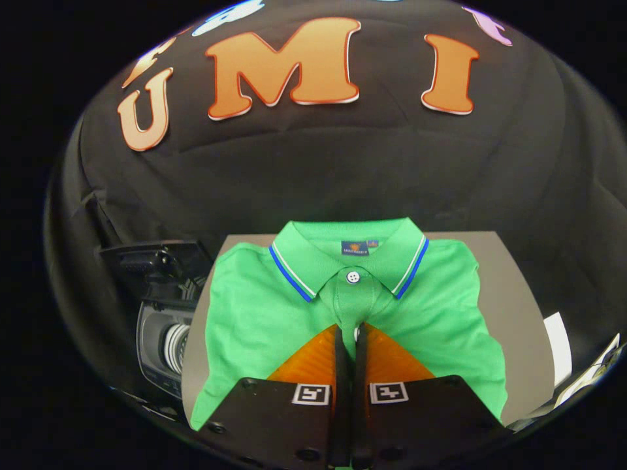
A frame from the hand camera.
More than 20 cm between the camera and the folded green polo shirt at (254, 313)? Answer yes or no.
no
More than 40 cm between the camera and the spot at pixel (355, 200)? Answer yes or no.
yes
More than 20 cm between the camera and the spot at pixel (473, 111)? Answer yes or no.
yes
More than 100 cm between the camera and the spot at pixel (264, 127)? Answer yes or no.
no
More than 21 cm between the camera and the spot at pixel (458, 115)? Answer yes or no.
yes
